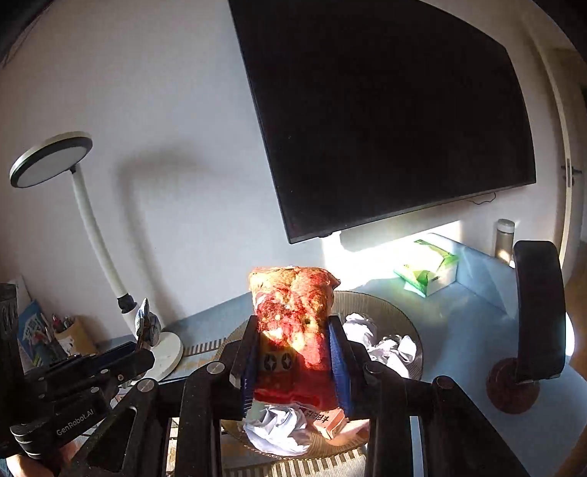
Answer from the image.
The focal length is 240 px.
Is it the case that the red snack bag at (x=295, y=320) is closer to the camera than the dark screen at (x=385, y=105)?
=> Yes
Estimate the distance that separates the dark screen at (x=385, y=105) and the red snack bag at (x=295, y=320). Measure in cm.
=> In the real scene, the dark screen at (x=385, y=105) and the red snack bag at (x=295, y=320) are separated by 40.3 cm, point to point.
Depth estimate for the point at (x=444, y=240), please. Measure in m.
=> The distance from the camera to the point at (x=444, y=240) is 0.452 m.
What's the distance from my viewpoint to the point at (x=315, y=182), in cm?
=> From the lens, the point at (x=315, y=182) is about 36.5 cm away.
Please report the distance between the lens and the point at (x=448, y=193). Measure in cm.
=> In camera coordinates, the point at (x=448, y=193) has a depth of 42.5 cm.
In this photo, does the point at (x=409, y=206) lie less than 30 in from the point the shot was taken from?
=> Yes
